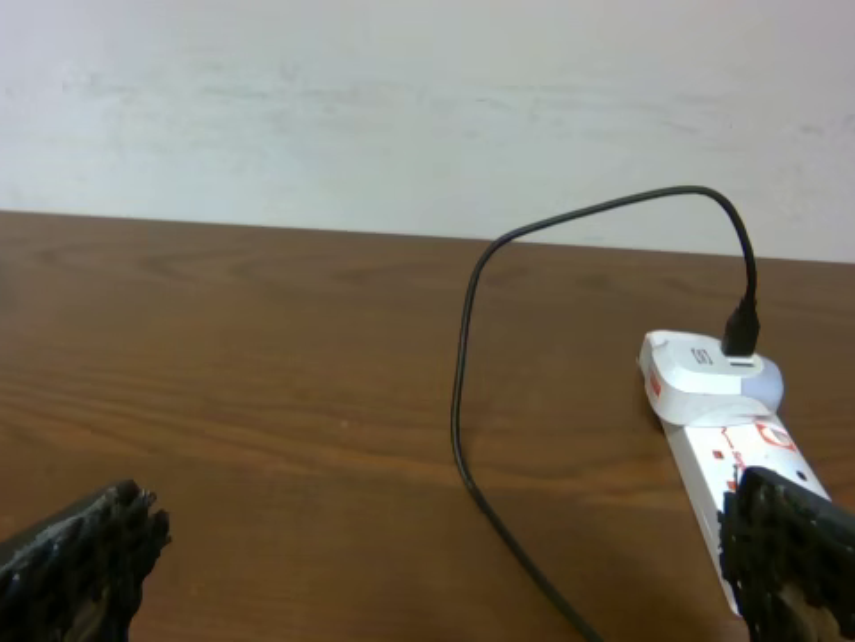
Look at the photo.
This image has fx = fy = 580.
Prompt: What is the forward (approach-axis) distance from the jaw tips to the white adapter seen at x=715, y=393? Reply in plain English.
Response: The white adapter seen at x=715, y=393 lies ahead of the gripper tips, along the gripper axis, by 210mm.

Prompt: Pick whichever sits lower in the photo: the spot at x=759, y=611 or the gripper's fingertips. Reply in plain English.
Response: The spot at x=759, y=611 is lower in the photo.

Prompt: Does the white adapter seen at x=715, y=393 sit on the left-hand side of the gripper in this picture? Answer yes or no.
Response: no

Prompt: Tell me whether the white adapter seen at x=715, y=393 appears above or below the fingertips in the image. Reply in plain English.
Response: The white adapter seen at x=715, y=393 appears above the fingertips in the image.

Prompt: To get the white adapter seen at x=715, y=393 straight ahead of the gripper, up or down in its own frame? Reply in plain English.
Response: To aim directly at the white adapter seen at x=715, y=393, the end effector must shift, in its own frame, down.

